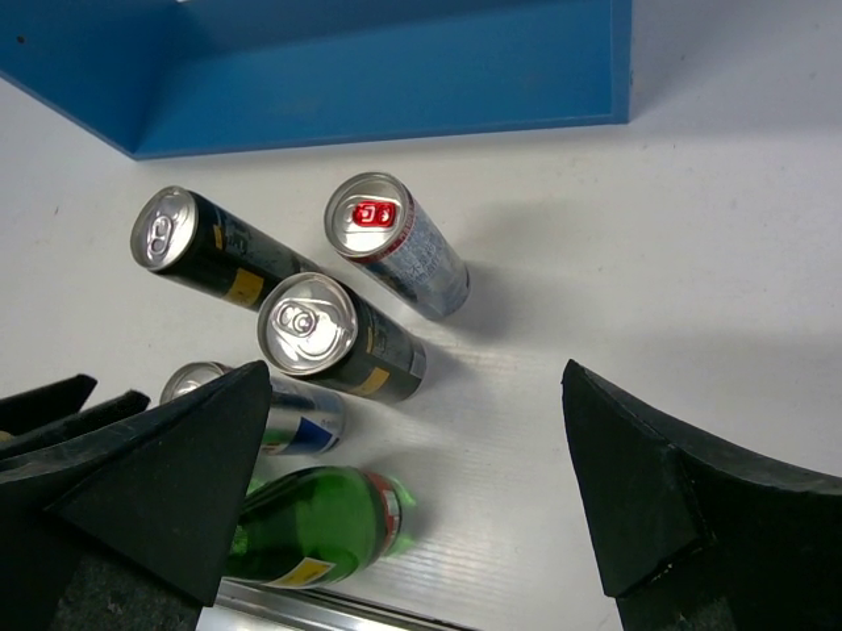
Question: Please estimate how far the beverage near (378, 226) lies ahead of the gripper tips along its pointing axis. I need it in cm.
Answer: ~13.3 cm

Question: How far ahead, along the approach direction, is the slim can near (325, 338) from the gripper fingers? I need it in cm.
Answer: ~7.1 cm

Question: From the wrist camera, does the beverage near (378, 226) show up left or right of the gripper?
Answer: left

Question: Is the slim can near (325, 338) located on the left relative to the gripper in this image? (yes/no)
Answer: yes

